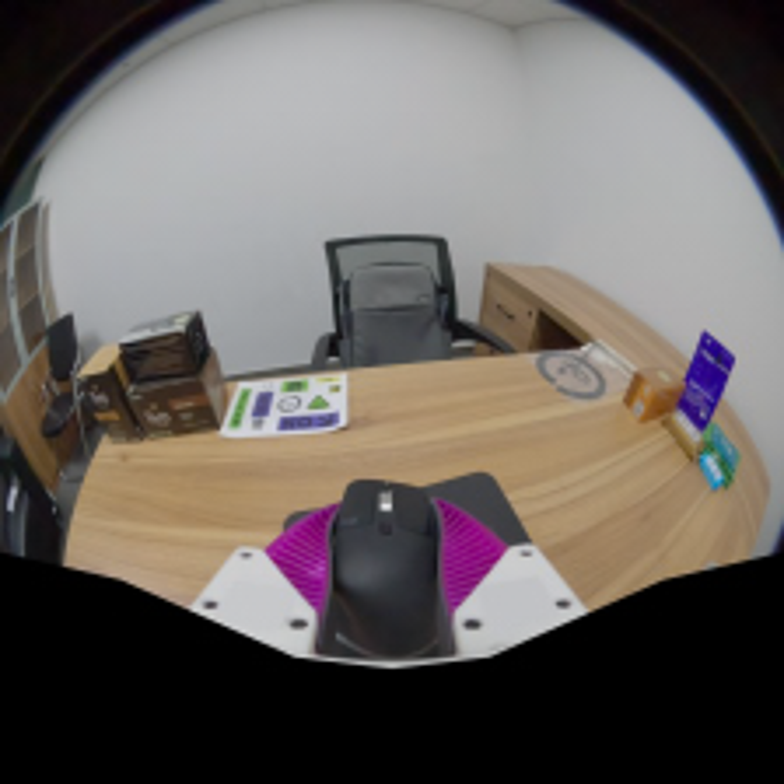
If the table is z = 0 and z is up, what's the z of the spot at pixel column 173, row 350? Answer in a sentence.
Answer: Its height is 139 millimetres.
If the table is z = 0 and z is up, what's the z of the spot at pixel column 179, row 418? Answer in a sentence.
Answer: It's 36 millimetres up.
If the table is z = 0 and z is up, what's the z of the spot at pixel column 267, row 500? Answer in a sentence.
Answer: It's 0 millimetres up.
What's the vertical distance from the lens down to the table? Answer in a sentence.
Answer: The camera is at 306 millimetres.
